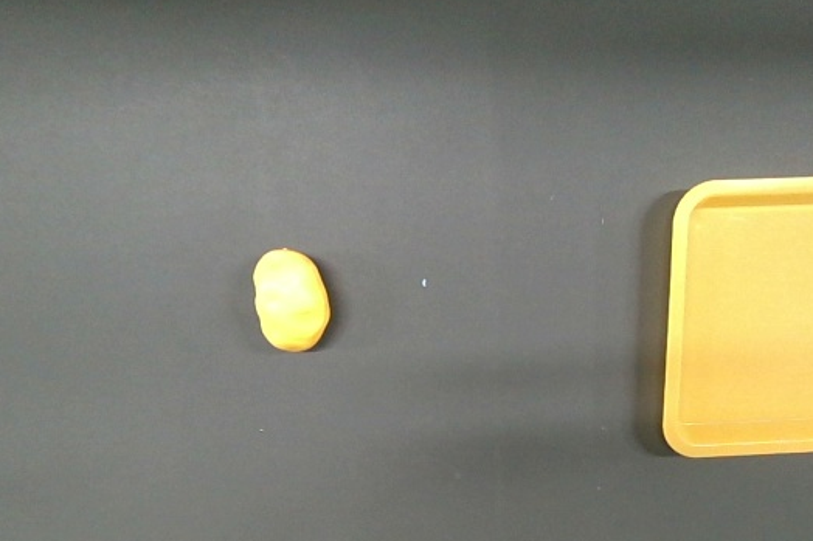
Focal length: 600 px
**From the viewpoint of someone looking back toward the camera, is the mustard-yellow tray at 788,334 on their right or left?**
left

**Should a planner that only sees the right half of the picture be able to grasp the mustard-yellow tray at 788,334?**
yes

